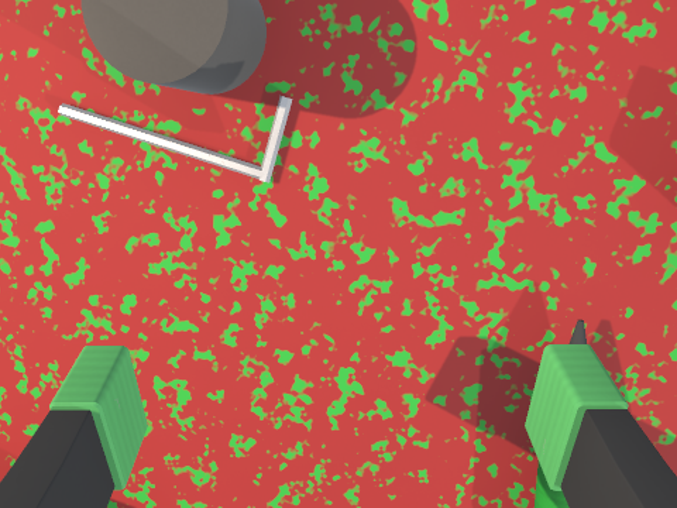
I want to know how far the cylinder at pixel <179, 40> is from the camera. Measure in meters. Approximately 0.128 meters
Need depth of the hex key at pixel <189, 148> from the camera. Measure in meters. Approximately 0.170 meters
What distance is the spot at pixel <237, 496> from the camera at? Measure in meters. Approximately 0.200 meters
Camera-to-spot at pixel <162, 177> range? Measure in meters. Approximately 0.176 meters
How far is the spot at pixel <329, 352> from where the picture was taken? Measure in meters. Approximately 0.184 meters
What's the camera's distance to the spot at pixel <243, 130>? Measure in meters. Approximately 0.170 meters
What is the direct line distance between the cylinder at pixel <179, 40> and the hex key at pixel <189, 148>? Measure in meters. Approximately 0.046 meters
